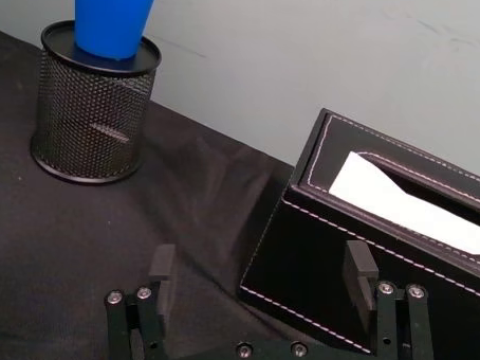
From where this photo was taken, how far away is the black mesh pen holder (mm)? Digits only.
283
